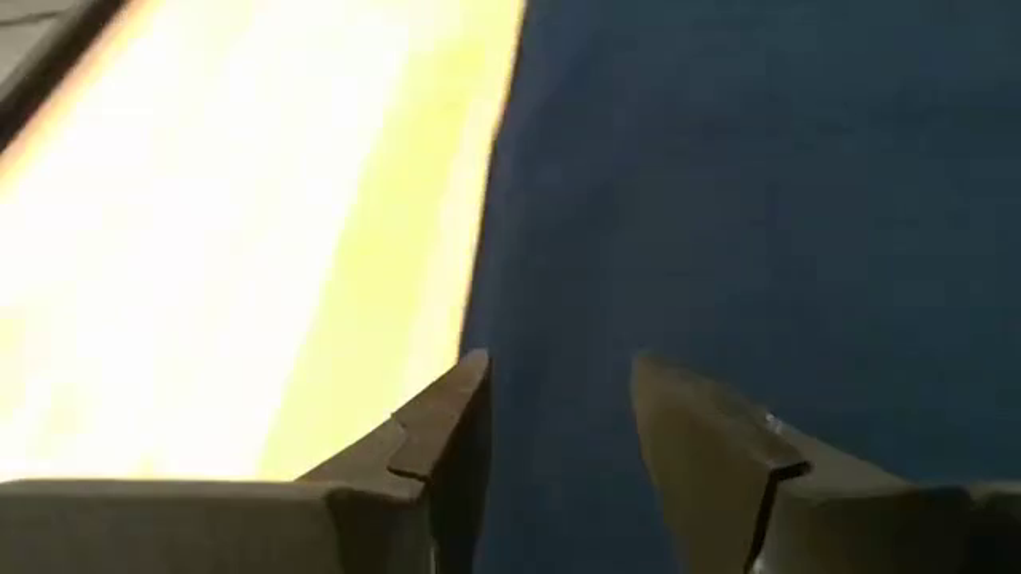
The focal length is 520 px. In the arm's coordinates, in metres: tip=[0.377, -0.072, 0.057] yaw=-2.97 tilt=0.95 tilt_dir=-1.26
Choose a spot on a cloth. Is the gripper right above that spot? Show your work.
Cloth: at (766, 208)
Spot straight below the gripper: (589, 465)
Offset right in the picture ≈ 0.074 m
Offset up in the picture ≈ 0.088 m
Picture right, in the arm's axes = (cos(yaw), sin(yaw)) = (cos(-2.97), sin(-2.97)) = (-0.985, -0.171)
Picture up, in the arm's axes = (-sin(yaw), cos(yaw)) = (0.171, -0.985)
Move = offset right · picture right + offset up · picture up = 0.074 · (-0.985, -0.171) + 0.088 · (0.171, -0.985) = (-0.058, -0.099) m
Goal = tip + move = (0.377, -0.072) + (-0.058, -0.099) = (0.319, -0.171) m
Distance to move = √((-0.058)² + (-0.099)²) = 0.115 m
Lined up (within 0.02 m)? 0.115 ≥ 0.02, so no
